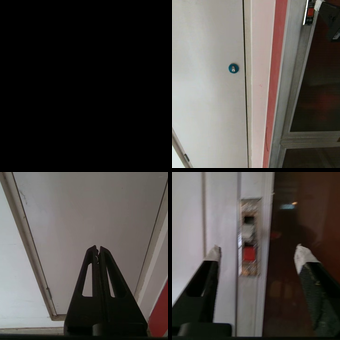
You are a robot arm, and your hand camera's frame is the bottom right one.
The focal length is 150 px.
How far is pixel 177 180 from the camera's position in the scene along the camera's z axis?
0.37 metres

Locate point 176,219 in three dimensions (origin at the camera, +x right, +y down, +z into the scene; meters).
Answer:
(-0.221, -0.102, 0.402)

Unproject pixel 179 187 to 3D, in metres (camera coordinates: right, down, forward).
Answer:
(-0.200, -0.179, 0.377)

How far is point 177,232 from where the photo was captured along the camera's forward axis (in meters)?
0.41

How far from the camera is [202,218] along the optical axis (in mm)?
393

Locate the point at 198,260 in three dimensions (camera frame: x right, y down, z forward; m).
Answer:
(-0.166, 0.013, 0.421)

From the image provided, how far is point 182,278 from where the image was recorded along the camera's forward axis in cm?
44.0

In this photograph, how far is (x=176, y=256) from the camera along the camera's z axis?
0.43 metres

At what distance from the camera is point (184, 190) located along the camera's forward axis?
1.243 feet

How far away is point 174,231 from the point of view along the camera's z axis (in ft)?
1.35

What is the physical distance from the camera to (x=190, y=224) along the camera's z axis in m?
0.40

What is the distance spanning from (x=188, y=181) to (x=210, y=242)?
0.543ft

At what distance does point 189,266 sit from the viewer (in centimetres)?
42.9
